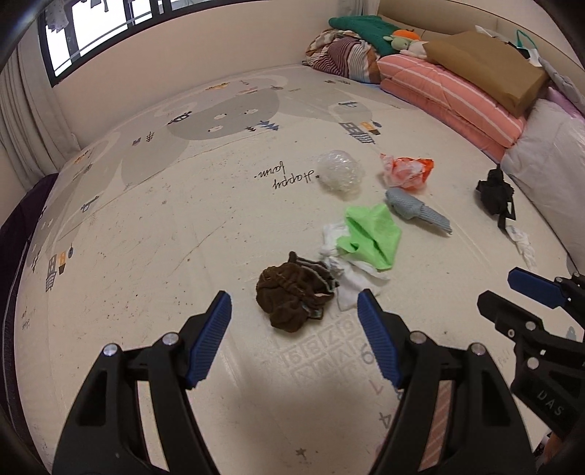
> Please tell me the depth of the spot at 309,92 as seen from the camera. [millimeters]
Approximately 690mm
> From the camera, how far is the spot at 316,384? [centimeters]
Approximately 20.7cm
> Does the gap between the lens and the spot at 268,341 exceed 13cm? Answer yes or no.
Yes
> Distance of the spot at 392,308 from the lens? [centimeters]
Approximately 25.2cm
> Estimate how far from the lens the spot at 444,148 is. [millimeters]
Approximately 463mm
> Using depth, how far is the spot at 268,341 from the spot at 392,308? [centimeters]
Approximately 15.6cm
